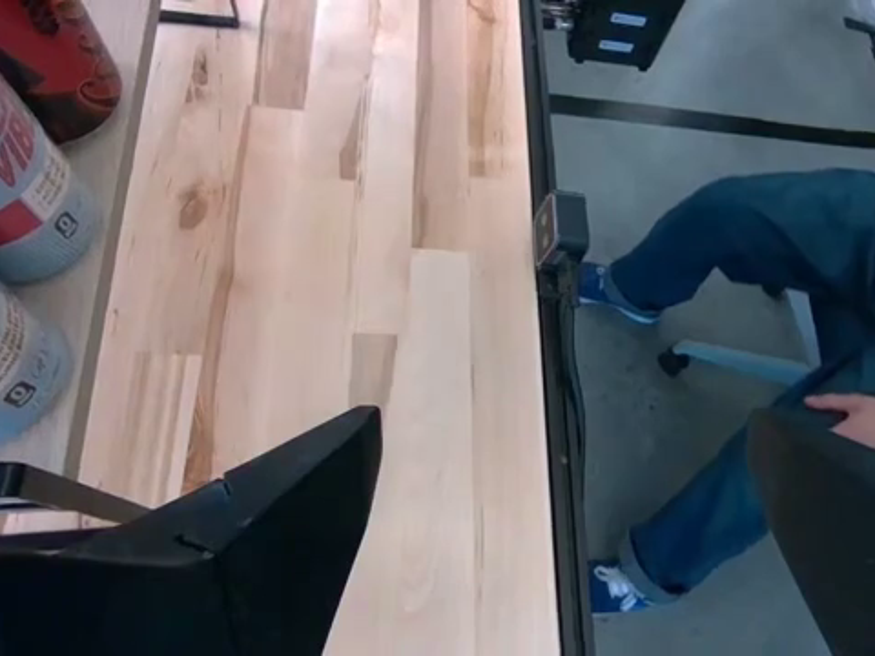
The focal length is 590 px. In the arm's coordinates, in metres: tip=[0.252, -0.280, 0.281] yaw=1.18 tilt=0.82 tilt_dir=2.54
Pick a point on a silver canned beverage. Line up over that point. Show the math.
Silver canned beverage: at (13, 206)
Spot straight below the gripper: (435, 561)
Error right in the picture ≈ -0.171 m
Error up in the picture ≈ 0.098 m
Picture right, in the arm's axes = (cos(yaw), sin(yaw)) = (cos(1.18), sin(1.18)) = (0.381, 0.925)
Picture up, in the arm's axes = (-sin(yaw), cos(yaw)) = (-0.925, 0.381)
Move = error right × picture right + error up × picture up = -0.171 × (0.381, 0.925) + 0.098 × (-0.925, 0.381) = (-0.156, -0.121) m
New position = tip + move = (0.252, -0.280) + (-0.156, -0.121) = (0.096, -0.401) m
Distance to move = √((-0.156)² + (-0.121)²) = 0.197 m
Lined up before the move (within 0.02 m)? 0.197 ≥ 0.02, so no
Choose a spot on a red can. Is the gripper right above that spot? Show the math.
Red can: at (37, 37)
Spot straight below the gripper: (435, 561)
Error right in the picture ≈ -0.180 m
Error up in the picture ≈ 0.167 m
Picture right, in the arm's axes = (cos(yaw), sin(yaw)) = (cos(1.18), sin(1.18)) = (0.381, 0.925)
Picture up, in the arm's axes = (-sin(yaw), cos(yaw)) = (-0.925, 0.381)
Move = error right × picture right + error up × picture up = -0.180 × (0.381, 0.925) + 0.167 × (-0.925, 0.381) = (-0.223, -0.103) m
New position = tip + move = (0.252, -0.280) + (-0.223, -0.103) = (0.029, -0.383) m
Distance to move = √((-0.223)² + (-0.103)²) = 0.246 m
Lined up (within 0.02 m)? 0.246 ≥ 0.02, so no
